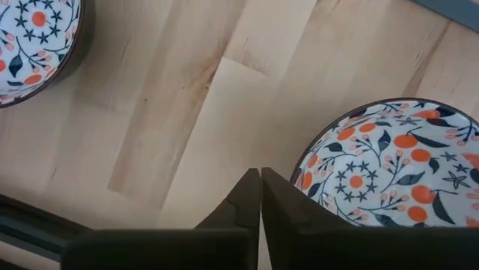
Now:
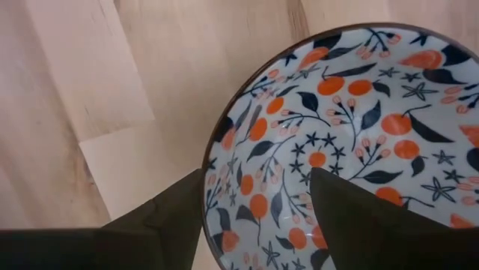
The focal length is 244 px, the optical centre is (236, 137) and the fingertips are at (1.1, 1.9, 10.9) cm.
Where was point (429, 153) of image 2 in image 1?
[431, 224]
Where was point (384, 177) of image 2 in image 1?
[388, 222]
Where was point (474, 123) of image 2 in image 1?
[478, 220]
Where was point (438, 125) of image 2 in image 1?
[452, 209]
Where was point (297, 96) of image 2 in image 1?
[381, 132]
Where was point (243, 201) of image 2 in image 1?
[305, 169]
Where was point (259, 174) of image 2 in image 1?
[320, 162]
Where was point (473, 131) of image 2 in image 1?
[473, 223]
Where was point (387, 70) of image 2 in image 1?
[450, 154]
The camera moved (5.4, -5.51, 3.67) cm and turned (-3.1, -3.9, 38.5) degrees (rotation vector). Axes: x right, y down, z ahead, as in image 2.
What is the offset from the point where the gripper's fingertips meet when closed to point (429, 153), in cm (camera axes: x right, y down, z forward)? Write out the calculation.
Match in image 1: (431, 224)
Lens distortion: small
Corrected for the turn = (431, 224) rotated by (3.1, 3.9, -38.5) degrees = (467, 62)
Shift in y = 62 - 153 = -91 px
Pixels from centre = 62 - 137 = -75 px
Depth = (focal length · move down - pixels from centre · move ahead) / shift = (244 · (-5.51) - (-75) · 3.67) / (-91) = (-1344.44 - (-275.25)) / (-91) = -1069.19 / (-91) = 11.7 cm
Right of the camera = (x - centre x) · depth / focal length = (429 - 236) · 11.7 / 244 = 9.3 cm
Down from the camera = (y - centre y) · depth / focal length = (153 - 137) · 11.7 / 244 = 0.8 cm
From the fingertips = (right, down, depth) - fingertips = (9.3, 0.8, 11.7) - (1.1, 1.9, 10.9) = (8.2, -1.1, 0.8) cm
Would the fingertips close on that exact spot? no
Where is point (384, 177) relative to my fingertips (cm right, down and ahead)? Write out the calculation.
Match in image 1: (388, 222)
Lens distortion: small
Corrected for the turn = (388, 222) rotated by (3.1, 3.9, -38.5) degrees = (427, 90)
Shift in y = 90 - 177 = -87 px
Pixels from centre = 90 - 137 = -47 px
Depth = (focal length · move down - pixels from centre · move ahead) / shift = (244 · (-5.51) - (-47) · 3.67) / (-87) = (-1344.44 - (-172.49)) / (-87) = -1171.95 / (-87) = 13.5 cm
Right of the camera = (x - centre x) · depth / focal length = (384 - 236) · 13.5 / 244 = 8.2 cm
Down from the camera = (y - centre y) · depth / focal length = (177 - 137) · 13.5 / 244 = 2.2 cm
From the fingertips = (right, down, depth) - fingertips = (8.2, 2.2, 13.5) - (1.1, 1.9, 10.9) = (7.1, 0.3, 2.6) cm
Would the fingertips close on that exact spot? no
